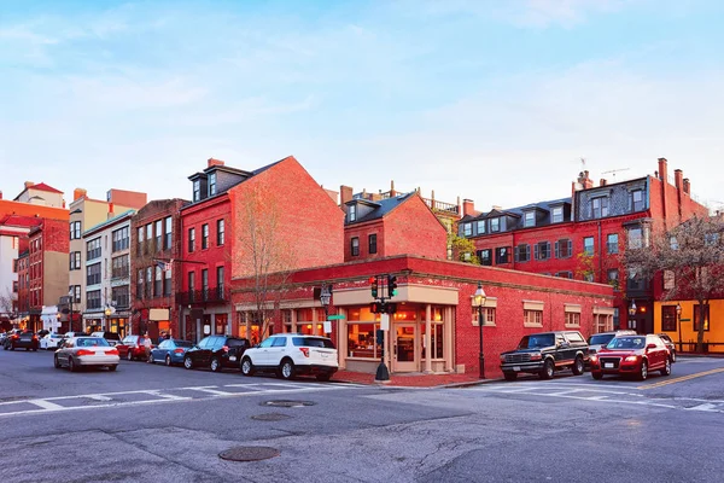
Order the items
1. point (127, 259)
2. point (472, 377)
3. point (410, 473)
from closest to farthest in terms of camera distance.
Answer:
point (410, 473) → point (472, 377) → point (127, 259)

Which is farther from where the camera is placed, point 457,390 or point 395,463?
point 457,390

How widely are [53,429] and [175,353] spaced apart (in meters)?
21.3

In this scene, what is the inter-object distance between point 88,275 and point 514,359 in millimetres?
50030

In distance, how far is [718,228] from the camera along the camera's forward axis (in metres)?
47.1

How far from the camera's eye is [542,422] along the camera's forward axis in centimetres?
1286

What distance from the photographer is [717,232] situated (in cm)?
4747

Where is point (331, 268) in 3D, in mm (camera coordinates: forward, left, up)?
(30703, 1484, -1309)

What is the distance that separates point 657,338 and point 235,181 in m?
28.3

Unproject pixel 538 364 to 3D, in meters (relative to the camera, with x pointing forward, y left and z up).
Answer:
(24.92, -6.92, -4.79)

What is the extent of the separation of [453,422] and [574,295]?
29390mm

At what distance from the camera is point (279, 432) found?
1109cm

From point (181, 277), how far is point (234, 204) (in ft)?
28.0

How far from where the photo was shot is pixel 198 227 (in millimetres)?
44125

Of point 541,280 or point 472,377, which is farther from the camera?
point 541,280

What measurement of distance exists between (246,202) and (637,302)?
34.3 m

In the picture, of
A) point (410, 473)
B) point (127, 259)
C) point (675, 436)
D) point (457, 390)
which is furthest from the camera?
point (127, 259)

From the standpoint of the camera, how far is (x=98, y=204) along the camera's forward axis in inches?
2640

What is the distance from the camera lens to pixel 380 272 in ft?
92.5

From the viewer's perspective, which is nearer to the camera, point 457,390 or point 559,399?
point 559,399

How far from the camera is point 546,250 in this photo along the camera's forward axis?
6022cm

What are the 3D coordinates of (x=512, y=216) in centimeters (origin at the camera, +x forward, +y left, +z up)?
(6438, -1519, 250)

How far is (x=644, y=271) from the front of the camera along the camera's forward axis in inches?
1921
